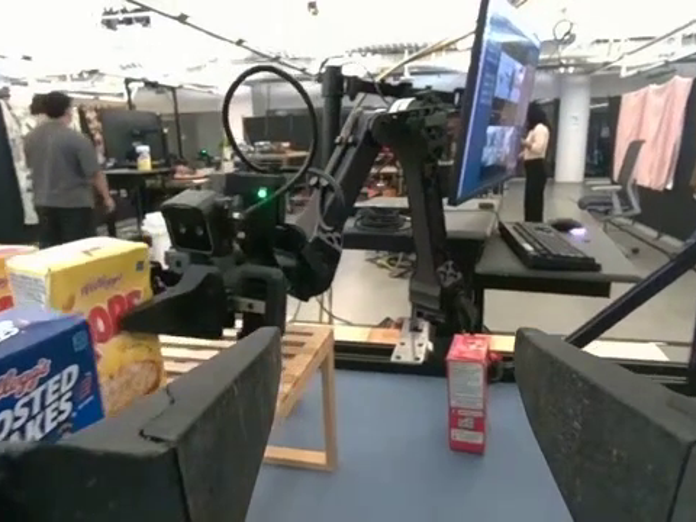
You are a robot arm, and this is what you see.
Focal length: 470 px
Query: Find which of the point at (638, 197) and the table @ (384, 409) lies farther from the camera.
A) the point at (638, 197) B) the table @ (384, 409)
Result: A) the point at (638, 197)
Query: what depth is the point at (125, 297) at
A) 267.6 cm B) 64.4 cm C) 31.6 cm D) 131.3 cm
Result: C) 31.6 cm
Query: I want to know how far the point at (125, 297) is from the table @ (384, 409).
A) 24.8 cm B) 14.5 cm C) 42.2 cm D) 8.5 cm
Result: C) 42.2 cm
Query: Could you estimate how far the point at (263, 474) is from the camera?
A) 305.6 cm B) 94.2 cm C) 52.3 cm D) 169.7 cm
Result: C) 52.3 cm
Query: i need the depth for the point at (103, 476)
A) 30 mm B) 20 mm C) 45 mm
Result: C) 45 mm
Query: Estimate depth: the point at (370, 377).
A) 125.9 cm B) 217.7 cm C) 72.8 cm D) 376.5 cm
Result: C) 72.8 cm
